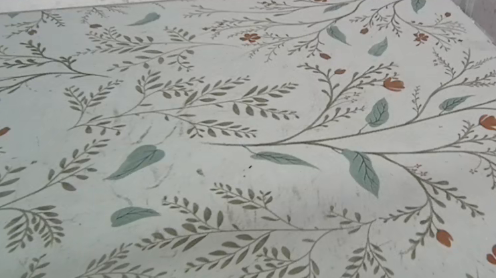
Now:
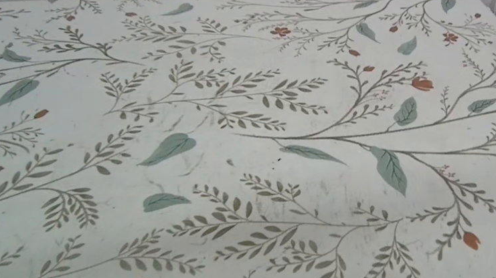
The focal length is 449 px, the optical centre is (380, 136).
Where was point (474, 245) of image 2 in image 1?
[447, 242]
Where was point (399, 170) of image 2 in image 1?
[372, 172]
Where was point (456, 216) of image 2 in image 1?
[429, 215]
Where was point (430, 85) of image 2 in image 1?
[401, 85]
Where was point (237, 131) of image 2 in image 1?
[207, 140]
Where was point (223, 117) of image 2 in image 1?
[192, 127]
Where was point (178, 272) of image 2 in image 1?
out of view
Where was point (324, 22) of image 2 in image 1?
[294, 26]
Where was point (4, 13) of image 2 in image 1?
out of view
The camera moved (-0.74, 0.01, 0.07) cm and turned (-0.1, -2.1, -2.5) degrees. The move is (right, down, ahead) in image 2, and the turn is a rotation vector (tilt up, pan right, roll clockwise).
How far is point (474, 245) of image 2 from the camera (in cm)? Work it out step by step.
In image 1: (447, 242)
Lens distortion: small, but non-square pixels can throw off triangulation
Depth: about 23.0 cm
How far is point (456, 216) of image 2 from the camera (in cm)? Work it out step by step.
In image 1: (429, 215)
Lens distortion: small, but non-square pixels can throw off triangulation
Depth: about 24.2 cm
